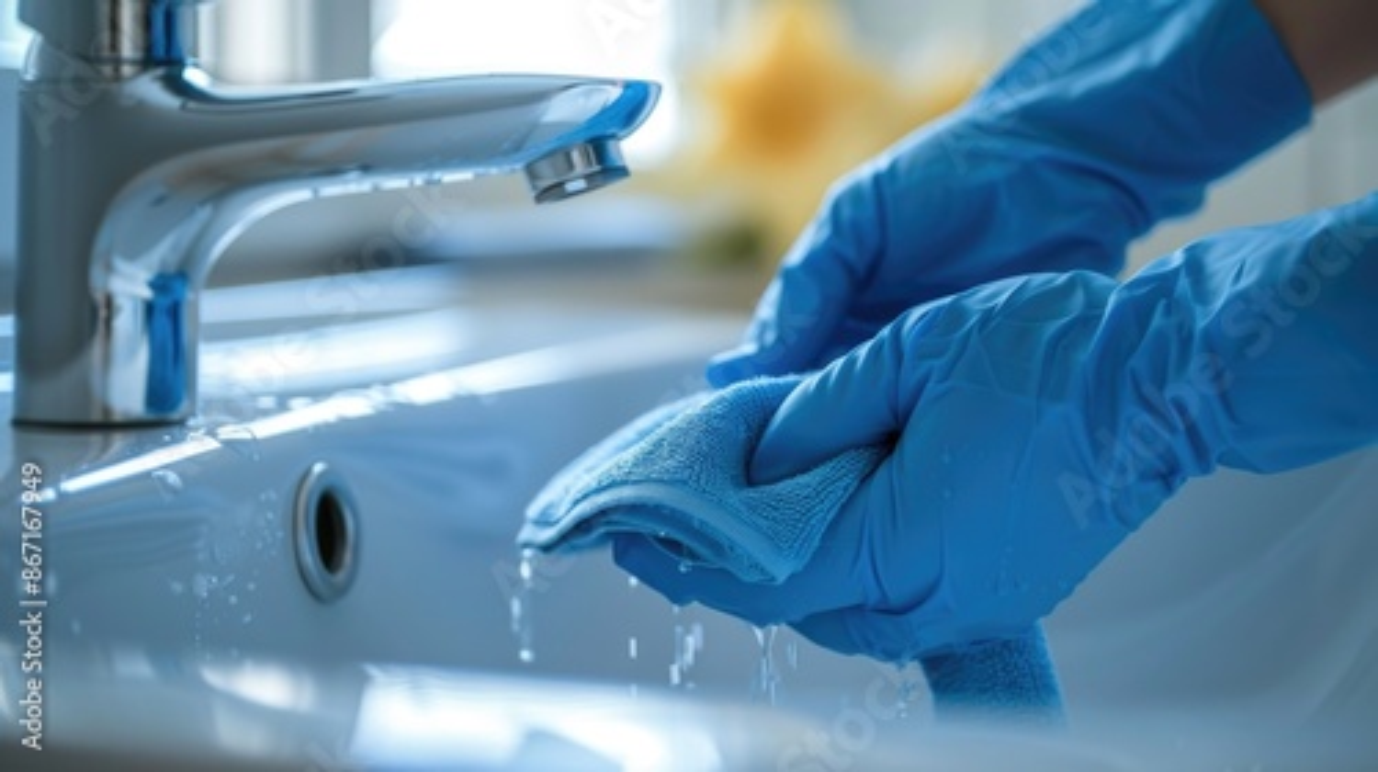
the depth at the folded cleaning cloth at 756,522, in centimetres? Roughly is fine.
Roughly 76 centimetres.

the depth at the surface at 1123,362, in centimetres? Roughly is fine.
Roughly 78 centimetres.

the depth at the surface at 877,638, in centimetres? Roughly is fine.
Roughly 82 centimetres.

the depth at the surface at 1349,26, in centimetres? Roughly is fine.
Roughly 99 centimetres.

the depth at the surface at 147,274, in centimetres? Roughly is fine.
Roughly 90 centimetres.

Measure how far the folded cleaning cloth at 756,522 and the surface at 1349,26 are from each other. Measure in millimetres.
Roughly 357 millimetres.

